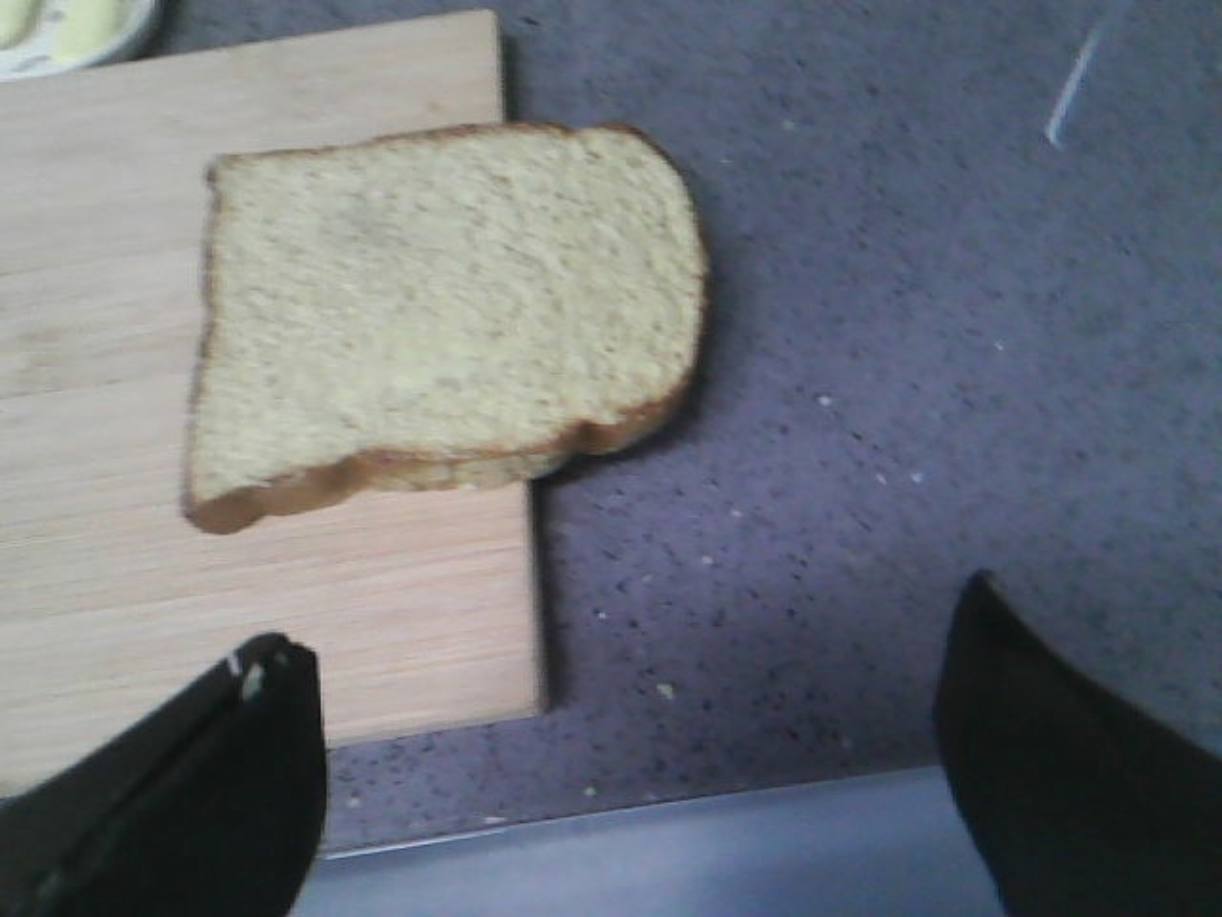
What distance is the bread from the camera at?
(a) 22.0 inches
(b) 10.2 inches
-> (b) 10.2 inches
How wide must the gripper open to fit around the bread?
(a) 15.1 inches
(b) 9.1 inches
(c) 5.4 inches
-> (c) 5.4 inches
